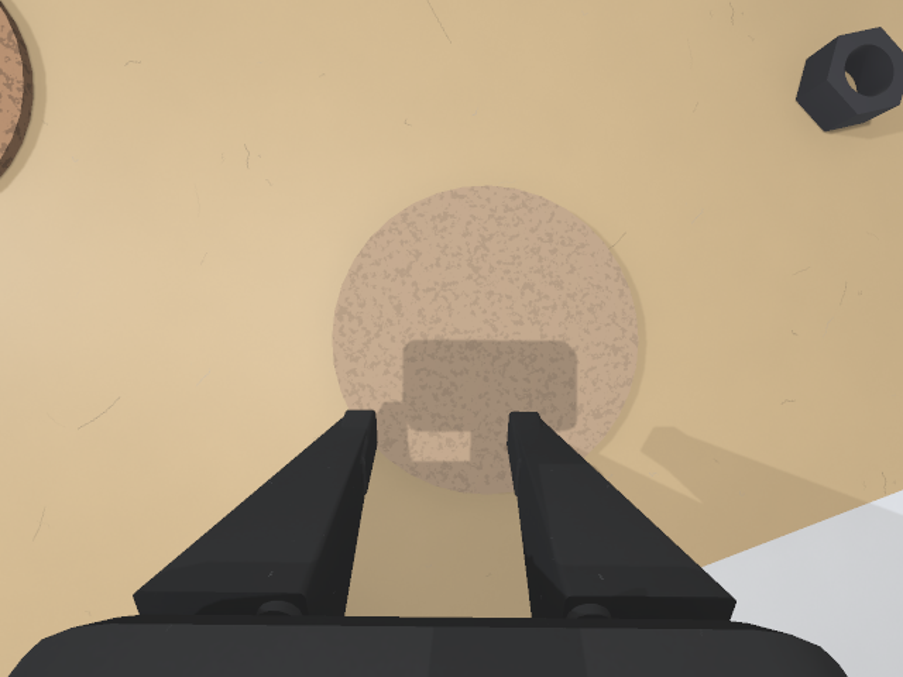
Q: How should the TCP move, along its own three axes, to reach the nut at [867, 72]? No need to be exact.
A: 141 mm to the right, then 76 mm up, then 95 mm forward
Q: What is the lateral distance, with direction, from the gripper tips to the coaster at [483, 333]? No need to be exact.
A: 12 mm to the right
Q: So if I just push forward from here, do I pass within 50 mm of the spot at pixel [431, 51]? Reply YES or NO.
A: NO
